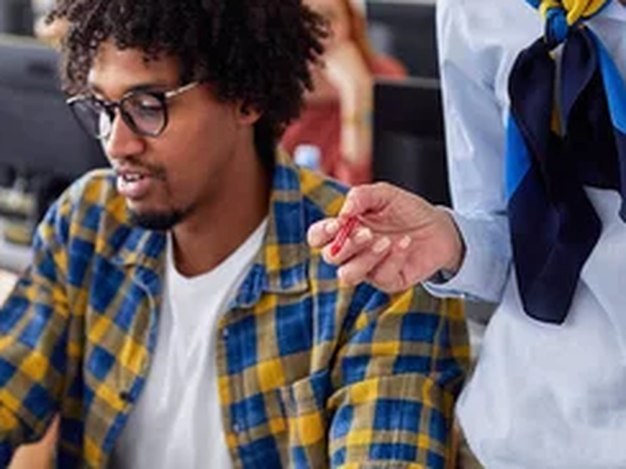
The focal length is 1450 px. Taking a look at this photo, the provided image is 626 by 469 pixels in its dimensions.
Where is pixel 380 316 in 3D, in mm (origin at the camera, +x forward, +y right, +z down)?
(1439, 65, 80)

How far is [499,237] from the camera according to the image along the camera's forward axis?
1365 millimetres

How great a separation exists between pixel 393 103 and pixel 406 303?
0.79 meters

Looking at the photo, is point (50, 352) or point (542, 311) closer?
point (542, 311)

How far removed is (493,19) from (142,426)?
0.57m

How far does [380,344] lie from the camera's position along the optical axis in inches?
56.1

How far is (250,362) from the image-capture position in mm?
1481

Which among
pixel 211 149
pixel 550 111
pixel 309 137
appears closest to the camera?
pixel 550 111

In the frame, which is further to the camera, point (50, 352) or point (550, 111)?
point (50, 352)

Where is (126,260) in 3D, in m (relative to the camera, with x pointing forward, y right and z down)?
(1.56, -0.20, 0.03)

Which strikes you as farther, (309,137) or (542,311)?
(309,137)

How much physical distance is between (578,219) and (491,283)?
123 mm

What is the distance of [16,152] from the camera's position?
109 inches

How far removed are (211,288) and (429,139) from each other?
2.38 feet

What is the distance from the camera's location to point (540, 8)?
1282 millimetres

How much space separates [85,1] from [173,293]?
0.33 metres

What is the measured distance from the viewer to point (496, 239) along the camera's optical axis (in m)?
1.36

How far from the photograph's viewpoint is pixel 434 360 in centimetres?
144

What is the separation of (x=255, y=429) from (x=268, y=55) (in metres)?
0.39

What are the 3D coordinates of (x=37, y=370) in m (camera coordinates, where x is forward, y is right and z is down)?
(1.57, -0.30, 0.15)

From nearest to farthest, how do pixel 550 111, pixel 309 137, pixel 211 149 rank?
pixel 550 111 → pixel 211 149 → pixel 309 137

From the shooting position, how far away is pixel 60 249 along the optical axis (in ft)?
5.24

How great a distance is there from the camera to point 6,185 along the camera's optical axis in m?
2.94
